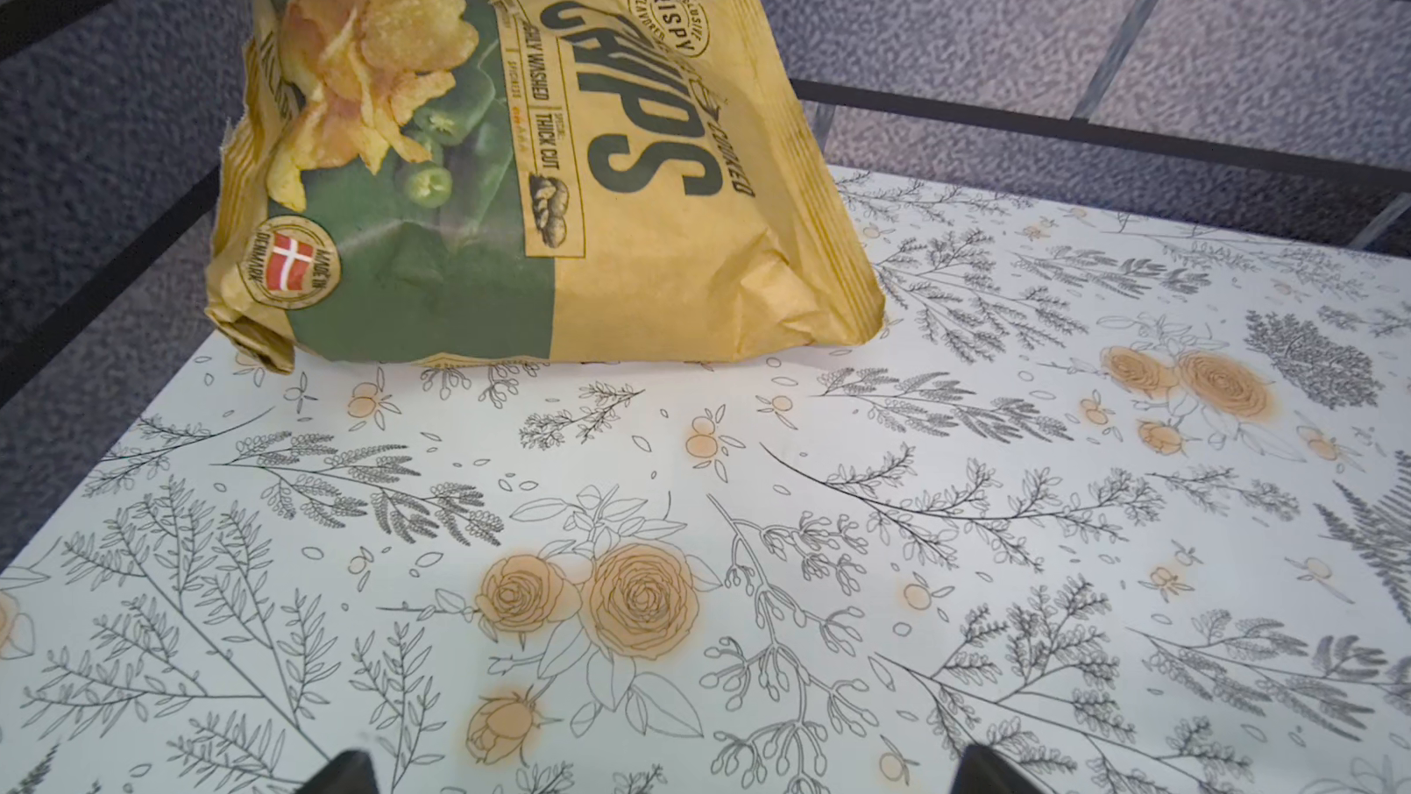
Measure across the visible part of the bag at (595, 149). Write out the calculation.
Real span ≈ 24.9 cm
Edges: (222, 159), (815, 144)
Span in the image = √((815 − 222)² + (159 − 144)²) = 593 px
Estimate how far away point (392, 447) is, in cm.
22.8
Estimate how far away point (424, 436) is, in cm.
23.1
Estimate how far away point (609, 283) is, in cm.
21.8
